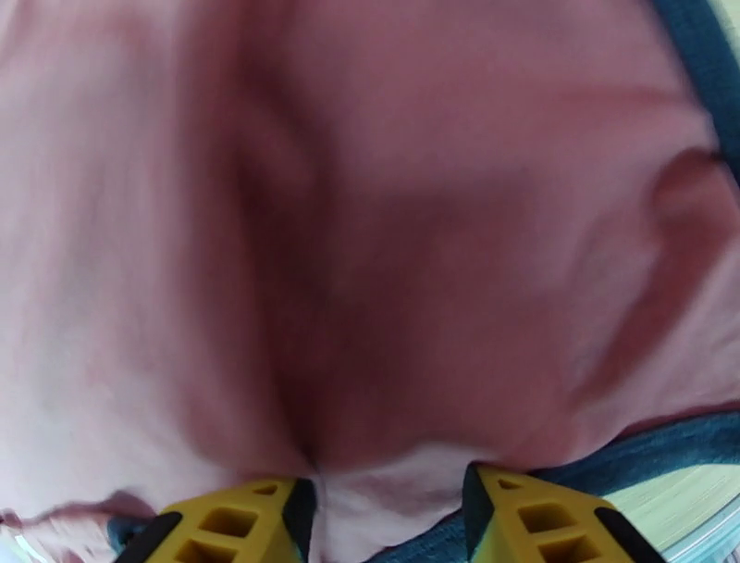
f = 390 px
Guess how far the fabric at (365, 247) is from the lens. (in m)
0.067
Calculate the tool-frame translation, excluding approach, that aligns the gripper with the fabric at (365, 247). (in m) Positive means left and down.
0.005, -0.061
